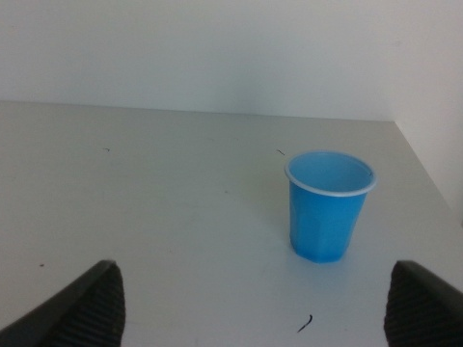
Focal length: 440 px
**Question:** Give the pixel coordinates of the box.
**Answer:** I don't see any box in this image.

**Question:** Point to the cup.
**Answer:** (330, 206)

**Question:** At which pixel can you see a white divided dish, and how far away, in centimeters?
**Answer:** I don't see a white divided dish.

